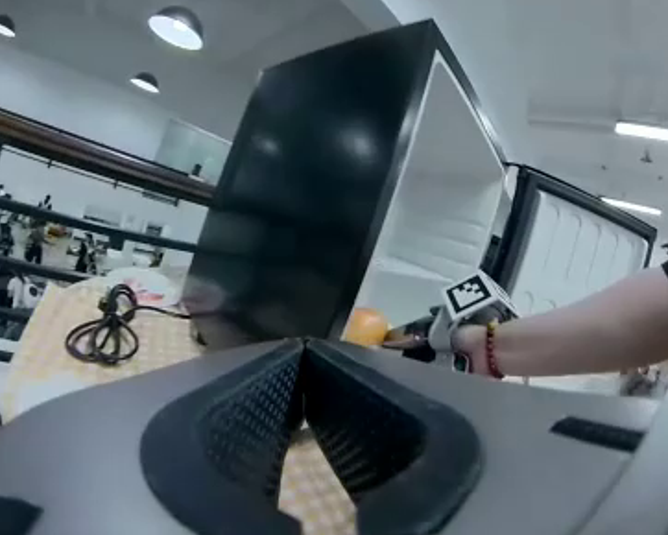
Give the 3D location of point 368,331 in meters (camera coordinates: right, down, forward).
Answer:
(0.054, 0.100, 0.448)

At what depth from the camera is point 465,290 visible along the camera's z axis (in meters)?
0.39

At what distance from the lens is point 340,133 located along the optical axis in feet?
0.90

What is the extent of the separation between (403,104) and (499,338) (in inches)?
11.71

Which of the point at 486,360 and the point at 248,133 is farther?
the point at 248,133

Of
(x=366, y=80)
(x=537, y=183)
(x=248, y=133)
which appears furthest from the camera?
(x=537, y=183)

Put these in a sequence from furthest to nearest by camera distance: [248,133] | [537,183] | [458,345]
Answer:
[537,183] → [248,133] → [458,345]

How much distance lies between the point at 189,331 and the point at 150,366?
0.401 feet

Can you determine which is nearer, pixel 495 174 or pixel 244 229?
pixel 244 229

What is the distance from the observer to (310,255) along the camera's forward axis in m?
0.28

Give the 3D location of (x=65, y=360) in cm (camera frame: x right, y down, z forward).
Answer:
(-30.7, 13.1, 24.8)

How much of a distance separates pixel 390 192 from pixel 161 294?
0.49m

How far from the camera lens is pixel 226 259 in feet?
1.31

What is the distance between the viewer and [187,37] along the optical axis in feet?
5.86

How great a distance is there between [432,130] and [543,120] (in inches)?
171.72

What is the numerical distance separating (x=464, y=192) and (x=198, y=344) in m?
0.59

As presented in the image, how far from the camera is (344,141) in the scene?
267mm

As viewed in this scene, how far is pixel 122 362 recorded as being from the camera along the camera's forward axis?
0.31 metres

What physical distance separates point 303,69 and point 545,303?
630 mm

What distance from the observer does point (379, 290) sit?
2.217 ft

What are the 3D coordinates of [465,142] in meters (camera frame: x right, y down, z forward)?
(0.224, -0.196, 0.413)

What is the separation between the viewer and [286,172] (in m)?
0.33

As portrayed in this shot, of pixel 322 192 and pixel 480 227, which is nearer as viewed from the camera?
pixel 322 192
